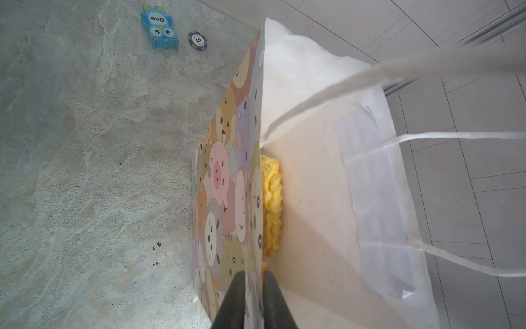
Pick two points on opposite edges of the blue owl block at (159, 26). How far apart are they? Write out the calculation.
Actual span ≈ 5.4 cm
Edges: (145, 31), (172, 23)
Span in pixels = √((172 − 145)² + (31 − 23)²) = 28 px
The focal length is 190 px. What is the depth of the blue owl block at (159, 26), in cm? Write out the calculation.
Distance = focal length × actual span / span in pixels = 190 × 5.4 / 28 = 36.6 cm
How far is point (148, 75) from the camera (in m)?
0.324
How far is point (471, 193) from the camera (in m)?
0.576
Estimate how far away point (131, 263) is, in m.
0.263
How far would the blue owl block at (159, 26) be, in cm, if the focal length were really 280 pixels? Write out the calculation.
Distance = focal length × actual span / span in pixels = 280 × 5.4 / 28 = 54.0 cm
